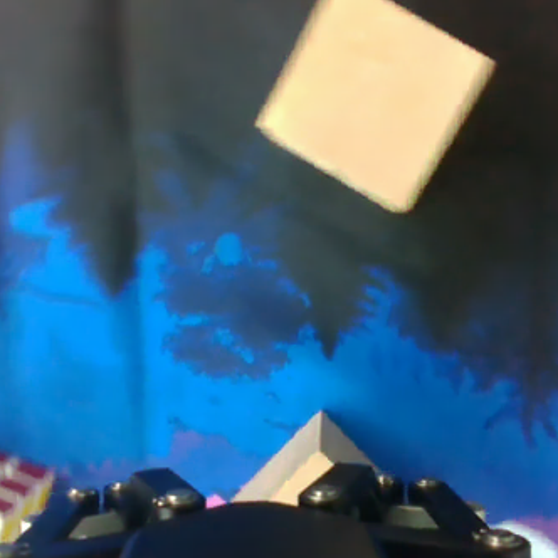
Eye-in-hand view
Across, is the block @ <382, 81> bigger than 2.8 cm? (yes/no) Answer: Yes.
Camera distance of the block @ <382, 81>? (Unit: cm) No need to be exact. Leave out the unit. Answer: 26
